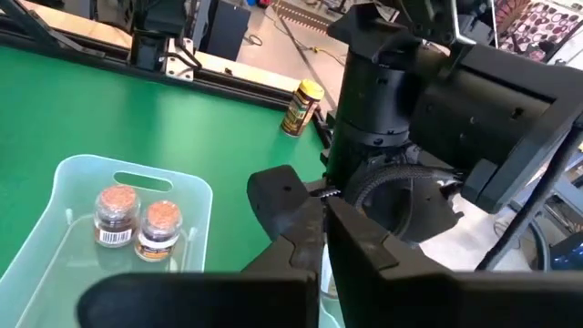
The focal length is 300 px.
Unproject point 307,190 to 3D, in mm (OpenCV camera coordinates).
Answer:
(14, 23, 234)

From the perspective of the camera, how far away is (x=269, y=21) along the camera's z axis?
13.562ft

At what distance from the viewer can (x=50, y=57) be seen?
1.605ft

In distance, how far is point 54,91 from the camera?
0.438 metres

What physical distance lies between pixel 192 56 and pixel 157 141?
257 mm

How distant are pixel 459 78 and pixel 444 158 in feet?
0.141

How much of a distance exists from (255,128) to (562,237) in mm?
3168

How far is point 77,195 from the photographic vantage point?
29.5cm

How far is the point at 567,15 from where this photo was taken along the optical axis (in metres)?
3.022

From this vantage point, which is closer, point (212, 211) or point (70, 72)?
point (212, 211)

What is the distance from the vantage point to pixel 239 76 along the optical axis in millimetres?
710

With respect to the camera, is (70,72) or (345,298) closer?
(345,298)

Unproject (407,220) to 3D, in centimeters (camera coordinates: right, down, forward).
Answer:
(7.8, 3.8, 19.4)

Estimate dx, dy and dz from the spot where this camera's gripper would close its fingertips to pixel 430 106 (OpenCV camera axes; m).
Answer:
(0.066, -0.049, 0.052)

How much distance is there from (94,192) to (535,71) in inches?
14.37

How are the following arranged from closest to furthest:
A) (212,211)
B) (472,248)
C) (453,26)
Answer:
1. (453,26)
2. (212,211)
3. (472,248)

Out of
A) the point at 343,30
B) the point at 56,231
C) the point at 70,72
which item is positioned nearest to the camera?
the point at 343,30

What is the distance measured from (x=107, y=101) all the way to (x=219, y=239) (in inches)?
11.71

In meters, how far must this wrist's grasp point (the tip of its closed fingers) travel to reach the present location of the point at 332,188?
0.134

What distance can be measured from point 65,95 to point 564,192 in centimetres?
305.1

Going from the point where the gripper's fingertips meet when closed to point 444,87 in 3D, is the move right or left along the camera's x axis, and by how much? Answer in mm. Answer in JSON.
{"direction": "right", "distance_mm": 72}

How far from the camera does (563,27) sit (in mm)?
3047

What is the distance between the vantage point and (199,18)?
5.547ft

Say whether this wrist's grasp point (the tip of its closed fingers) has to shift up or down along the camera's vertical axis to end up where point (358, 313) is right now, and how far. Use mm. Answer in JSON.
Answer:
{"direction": "down", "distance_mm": 19}

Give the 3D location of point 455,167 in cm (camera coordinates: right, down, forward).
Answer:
(9.2, 0.3, 16.3)

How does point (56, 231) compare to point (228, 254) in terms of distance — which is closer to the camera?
point (56, 231)

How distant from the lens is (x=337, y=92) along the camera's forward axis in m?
3.210
